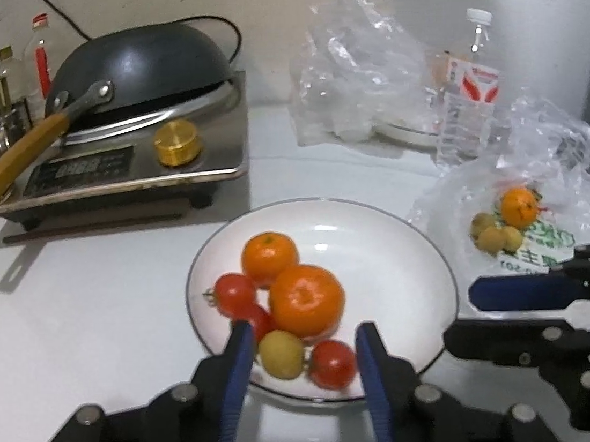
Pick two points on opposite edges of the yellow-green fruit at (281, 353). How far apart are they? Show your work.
Physical size ≈ 2.6 cm
Edges: (281, 330), (281, 379)
Apparent size = 379 - 330 = 49 px
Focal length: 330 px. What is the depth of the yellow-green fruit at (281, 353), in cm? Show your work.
Depth = focal length * physical size / apparent size = 330 * 2.6 / 49 = 17.5 cm
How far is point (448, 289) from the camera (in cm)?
20.3
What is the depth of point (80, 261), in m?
0.258
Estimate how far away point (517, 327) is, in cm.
10.1
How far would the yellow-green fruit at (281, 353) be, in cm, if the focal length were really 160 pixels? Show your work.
Depth = focal length * physical size / apparent size = 160 * 2.6 / 49 = 8.5 cm
